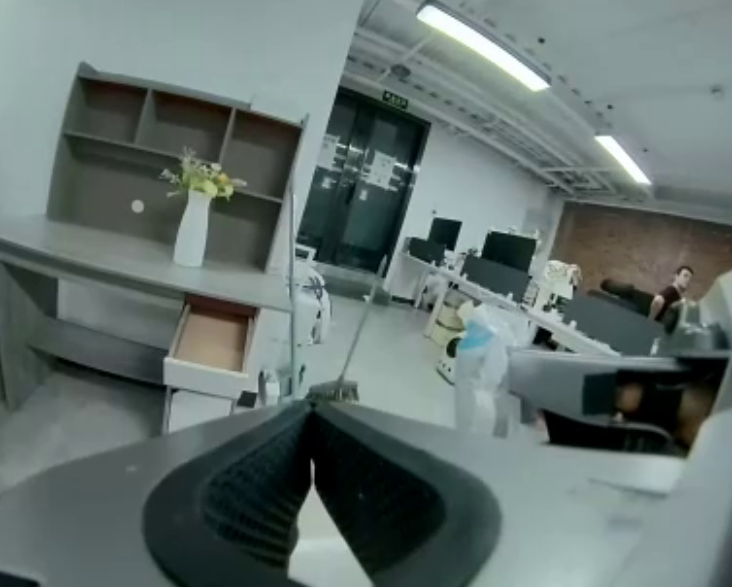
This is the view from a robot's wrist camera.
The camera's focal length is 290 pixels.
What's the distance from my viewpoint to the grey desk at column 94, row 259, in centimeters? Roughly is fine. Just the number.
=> 57
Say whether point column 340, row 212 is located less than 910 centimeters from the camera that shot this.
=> yes
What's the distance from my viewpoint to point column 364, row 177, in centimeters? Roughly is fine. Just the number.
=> 381
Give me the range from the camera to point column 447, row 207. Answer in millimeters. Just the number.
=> 4219
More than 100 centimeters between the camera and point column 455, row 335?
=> yes
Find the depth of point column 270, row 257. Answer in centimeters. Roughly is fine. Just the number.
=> 102
